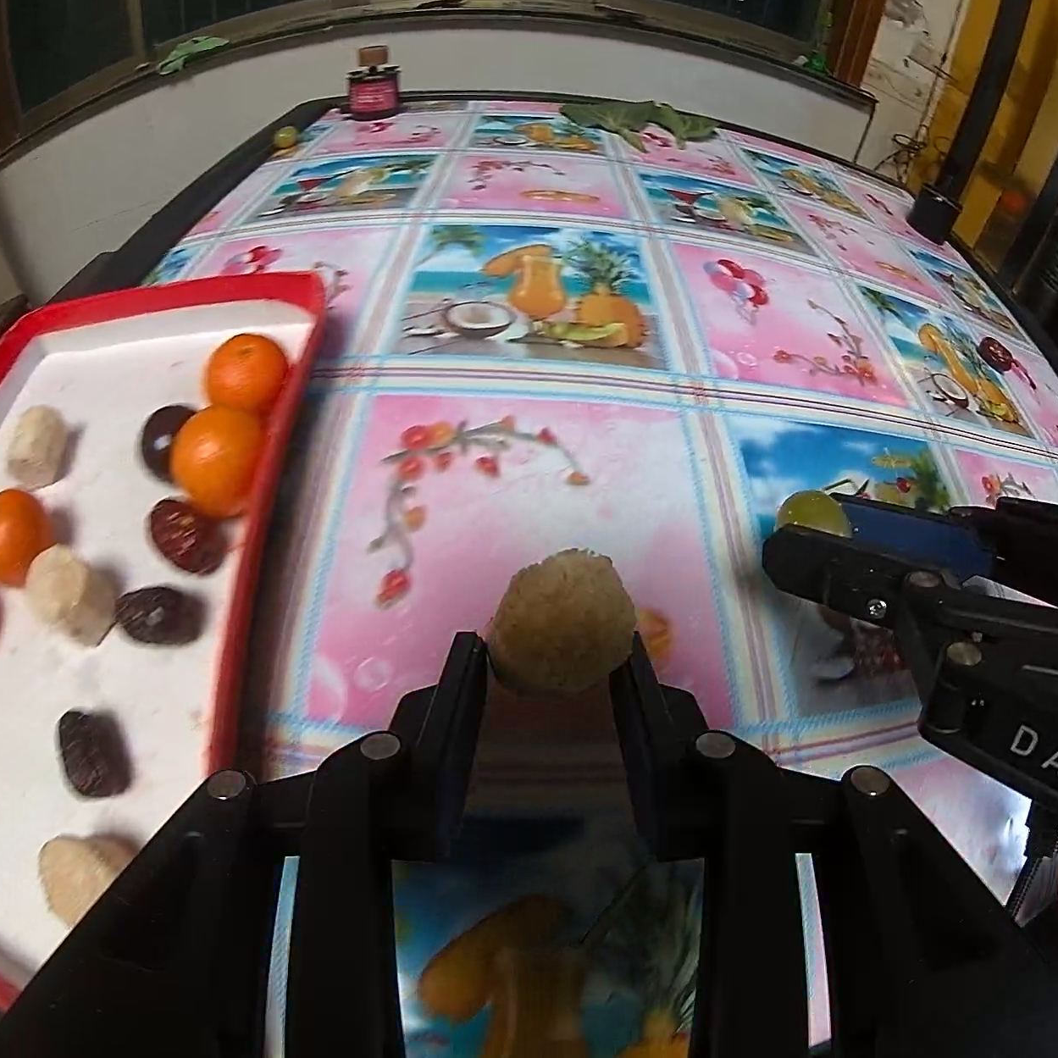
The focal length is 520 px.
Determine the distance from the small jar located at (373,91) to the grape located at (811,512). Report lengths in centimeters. 59.1
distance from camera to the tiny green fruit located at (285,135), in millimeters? 372
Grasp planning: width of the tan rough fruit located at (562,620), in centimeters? 3.1
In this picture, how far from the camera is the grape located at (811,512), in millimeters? 139
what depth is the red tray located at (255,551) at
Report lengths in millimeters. 132
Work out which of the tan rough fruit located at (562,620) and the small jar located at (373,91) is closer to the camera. tan rough fruit
